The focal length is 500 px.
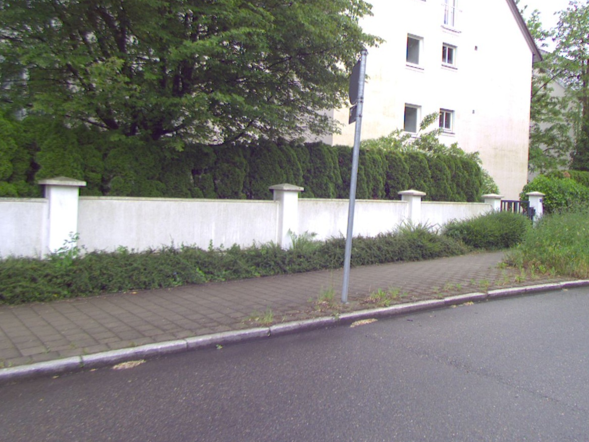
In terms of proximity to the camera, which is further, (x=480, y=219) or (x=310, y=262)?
(x=480, y=219)

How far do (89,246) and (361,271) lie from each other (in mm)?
4399

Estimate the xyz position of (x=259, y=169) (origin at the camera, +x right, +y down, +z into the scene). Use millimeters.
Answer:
(-671, -964, 9748)

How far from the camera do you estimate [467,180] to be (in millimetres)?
13895

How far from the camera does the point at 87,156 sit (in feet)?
26.3

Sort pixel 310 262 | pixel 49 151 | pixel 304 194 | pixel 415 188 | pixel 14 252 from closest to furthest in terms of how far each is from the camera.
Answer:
pixel 14 252
pixel 49 151
pixel 310 262
pixel 304 194
pixel 415 188

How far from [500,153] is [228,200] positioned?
17115 mm

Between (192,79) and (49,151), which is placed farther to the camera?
(192,79)

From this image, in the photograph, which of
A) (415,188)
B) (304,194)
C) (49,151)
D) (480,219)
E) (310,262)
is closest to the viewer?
(49,151)

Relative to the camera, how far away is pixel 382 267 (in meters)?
9.25

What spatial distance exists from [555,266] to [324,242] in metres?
4.37

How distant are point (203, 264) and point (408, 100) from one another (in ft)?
44.2

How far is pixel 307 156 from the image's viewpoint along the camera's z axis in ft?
35.3

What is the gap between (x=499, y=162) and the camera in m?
22.2

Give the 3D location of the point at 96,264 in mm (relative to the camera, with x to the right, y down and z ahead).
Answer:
(-2644, 556, 6986)

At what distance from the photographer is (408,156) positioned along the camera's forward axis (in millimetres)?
12890

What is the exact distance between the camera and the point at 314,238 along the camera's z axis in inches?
402

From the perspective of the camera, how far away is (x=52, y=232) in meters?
7.22

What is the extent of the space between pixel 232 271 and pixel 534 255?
581 cm

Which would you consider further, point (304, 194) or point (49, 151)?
point (304, 194)

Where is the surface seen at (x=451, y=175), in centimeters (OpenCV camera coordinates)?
(438, -123, 1359)

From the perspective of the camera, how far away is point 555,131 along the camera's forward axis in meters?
29.0

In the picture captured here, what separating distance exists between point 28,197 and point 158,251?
191cm
